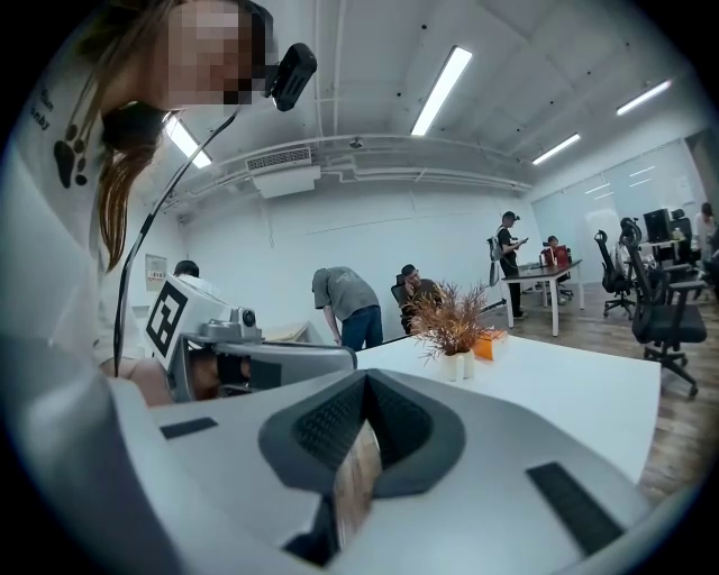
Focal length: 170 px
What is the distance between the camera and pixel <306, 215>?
2.69 meters

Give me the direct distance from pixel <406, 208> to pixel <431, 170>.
0.83 meters

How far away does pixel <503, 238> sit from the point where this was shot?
2.24 meters

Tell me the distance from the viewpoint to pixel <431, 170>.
2.48 meters

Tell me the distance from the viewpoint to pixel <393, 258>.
2.93 meters

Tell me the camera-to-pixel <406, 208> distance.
2.99 meters

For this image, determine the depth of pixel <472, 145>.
2.11 meters

